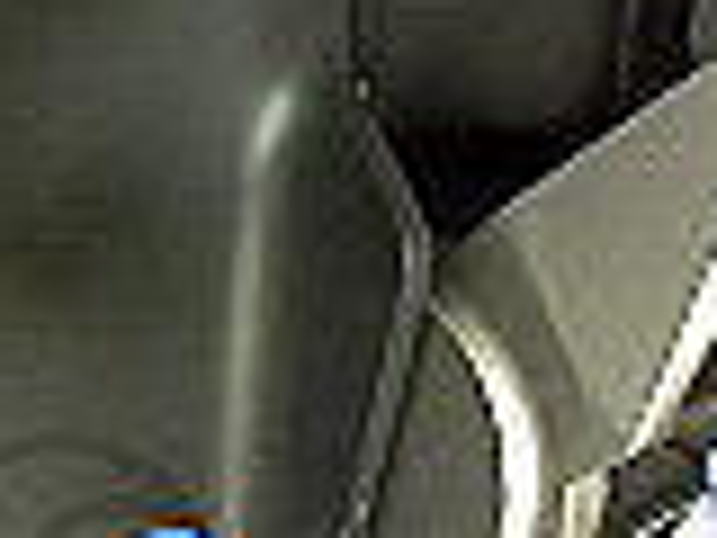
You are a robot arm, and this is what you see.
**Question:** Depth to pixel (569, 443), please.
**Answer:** 234 mm

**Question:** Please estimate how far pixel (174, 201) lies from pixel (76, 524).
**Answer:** 104 mm

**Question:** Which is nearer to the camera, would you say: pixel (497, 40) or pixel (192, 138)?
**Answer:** pixel (192, 138)

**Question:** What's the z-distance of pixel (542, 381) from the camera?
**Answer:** 236 mm

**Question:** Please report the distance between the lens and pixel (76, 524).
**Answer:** 239 mm

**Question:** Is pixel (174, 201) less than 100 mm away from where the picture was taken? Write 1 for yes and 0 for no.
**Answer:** 0

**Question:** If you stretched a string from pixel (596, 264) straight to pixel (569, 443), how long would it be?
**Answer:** 52 mm

